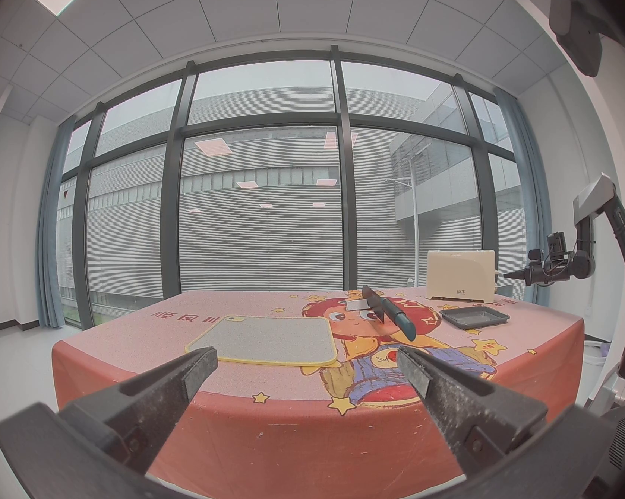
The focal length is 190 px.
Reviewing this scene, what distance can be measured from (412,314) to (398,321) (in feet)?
0.62

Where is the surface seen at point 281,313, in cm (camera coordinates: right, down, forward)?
(-8.3, 17.2, 49.7)

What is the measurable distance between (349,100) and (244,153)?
1.06 m

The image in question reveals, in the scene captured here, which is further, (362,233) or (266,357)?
(362,233)

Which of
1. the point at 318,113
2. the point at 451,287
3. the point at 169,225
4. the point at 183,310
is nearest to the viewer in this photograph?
the point at 183,310

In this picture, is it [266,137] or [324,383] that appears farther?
[266,137]

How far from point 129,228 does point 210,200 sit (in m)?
0.95

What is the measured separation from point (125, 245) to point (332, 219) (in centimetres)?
199.3

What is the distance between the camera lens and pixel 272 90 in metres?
1.49

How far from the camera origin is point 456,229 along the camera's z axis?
1531mm

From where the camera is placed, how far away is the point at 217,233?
1482 mm

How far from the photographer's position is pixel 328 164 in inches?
59.67

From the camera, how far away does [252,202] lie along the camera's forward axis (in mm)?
1496

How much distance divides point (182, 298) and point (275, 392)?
586 mm

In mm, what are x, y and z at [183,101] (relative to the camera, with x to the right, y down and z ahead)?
(-1195, -1439, 1337)

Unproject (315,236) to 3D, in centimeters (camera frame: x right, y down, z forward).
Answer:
(2.3, -10.0, 150.7)

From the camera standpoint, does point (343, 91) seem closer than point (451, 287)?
No

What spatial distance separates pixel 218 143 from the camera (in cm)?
148.1

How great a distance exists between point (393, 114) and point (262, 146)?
1.23m

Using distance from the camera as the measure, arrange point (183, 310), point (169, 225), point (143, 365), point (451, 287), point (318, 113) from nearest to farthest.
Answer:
point (143, 365)
point (183, 310)
point (451, 287)
point (169, 225)
point (318, 113)

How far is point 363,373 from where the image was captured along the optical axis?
23.4 cm

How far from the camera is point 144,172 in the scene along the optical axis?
142.0cm

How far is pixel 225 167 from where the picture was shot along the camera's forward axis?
1.49 m
